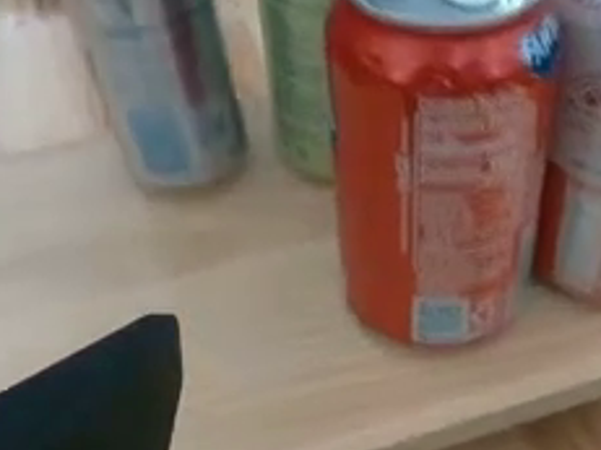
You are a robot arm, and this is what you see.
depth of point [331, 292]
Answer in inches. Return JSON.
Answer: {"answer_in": 12.3}
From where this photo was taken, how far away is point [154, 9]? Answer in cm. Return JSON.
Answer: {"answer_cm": 28.9}
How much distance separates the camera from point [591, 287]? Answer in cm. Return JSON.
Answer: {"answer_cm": 28.4}
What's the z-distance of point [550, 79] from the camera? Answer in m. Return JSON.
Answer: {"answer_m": 0.223}
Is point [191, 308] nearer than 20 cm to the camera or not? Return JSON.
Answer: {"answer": false}
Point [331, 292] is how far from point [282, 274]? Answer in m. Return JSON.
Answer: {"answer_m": 0.022}
